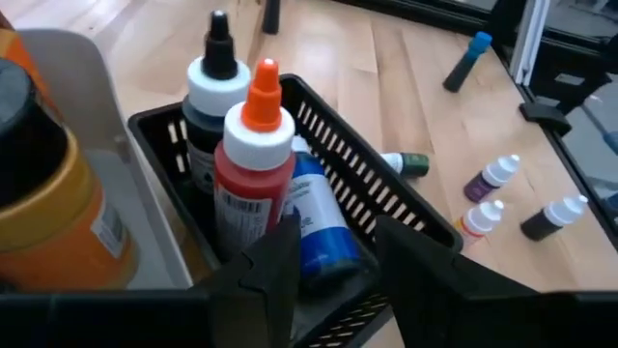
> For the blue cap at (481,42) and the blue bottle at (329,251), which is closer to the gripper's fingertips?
The blue bottle
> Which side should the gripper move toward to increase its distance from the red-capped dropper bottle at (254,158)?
Right
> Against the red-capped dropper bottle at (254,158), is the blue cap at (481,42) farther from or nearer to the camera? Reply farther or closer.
Farther
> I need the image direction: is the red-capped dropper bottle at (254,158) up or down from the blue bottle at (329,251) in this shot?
Up
